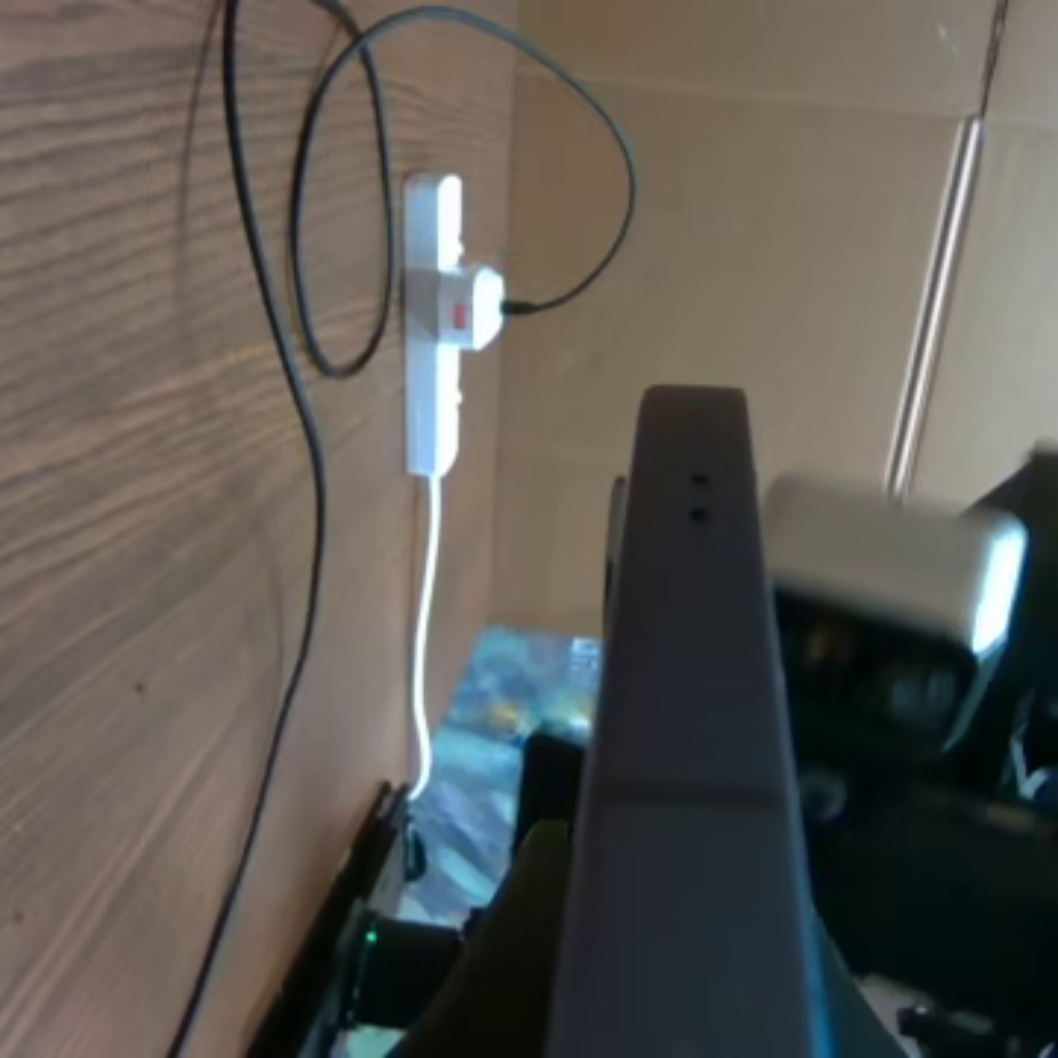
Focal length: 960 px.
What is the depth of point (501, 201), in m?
0.930
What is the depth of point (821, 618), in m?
0.153
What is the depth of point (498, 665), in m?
1.154
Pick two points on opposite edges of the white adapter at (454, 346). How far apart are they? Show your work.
True size ~ 20.5 cm
Endpoints: (454, 174), (454, 459)
Size in the image = 459 - 174 = 285 px
